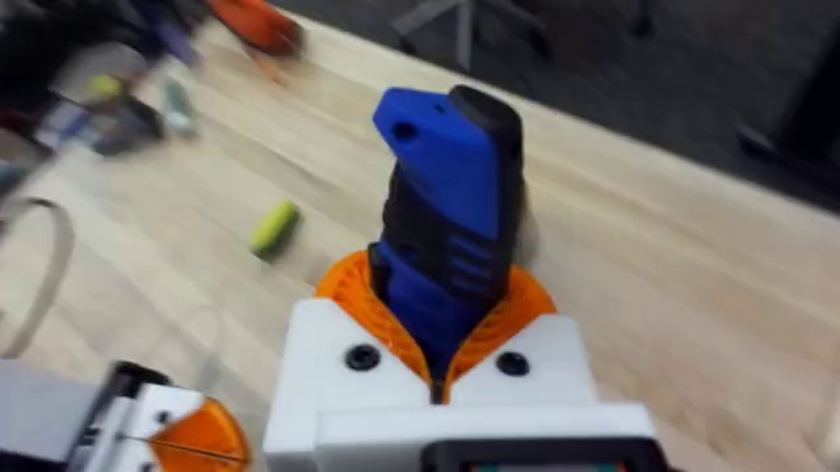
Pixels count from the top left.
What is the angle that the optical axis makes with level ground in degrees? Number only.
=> 58
